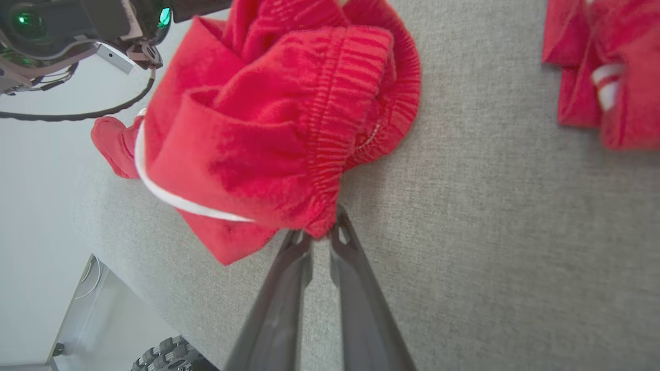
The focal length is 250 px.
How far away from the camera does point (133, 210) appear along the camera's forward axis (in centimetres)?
26.1

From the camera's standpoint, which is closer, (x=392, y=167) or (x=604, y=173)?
(x=604, y=173)

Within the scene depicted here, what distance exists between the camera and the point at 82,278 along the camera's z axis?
90.5 cm

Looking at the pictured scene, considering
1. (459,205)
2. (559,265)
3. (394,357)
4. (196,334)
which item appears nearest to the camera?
(394,357)

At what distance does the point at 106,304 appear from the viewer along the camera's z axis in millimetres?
933

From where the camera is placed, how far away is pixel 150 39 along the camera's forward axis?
0.472ft

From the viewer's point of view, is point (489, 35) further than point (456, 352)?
Yes

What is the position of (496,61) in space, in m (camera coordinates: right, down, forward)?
(0.073, -0.053, 0.107)

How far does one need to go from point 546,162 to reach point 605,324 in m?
0.05

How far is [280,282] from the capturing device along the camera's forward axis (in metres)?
0.07

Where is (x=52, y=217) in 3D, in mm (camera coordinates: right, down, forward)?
(-928, 113, 812)

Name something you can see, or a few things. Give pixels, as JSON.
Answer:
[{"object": "garment", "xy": [257, 128]}]

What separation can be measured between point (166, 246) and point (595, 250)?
25.8 cm

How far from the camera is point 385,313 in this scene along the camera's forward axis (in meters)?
0.06

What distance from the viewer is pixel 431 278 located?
3.75 inches

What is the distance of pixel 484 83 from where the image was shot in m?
0.11

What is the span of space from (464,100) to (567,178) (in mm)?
49

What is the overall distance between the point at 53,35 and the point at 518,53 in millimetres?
240
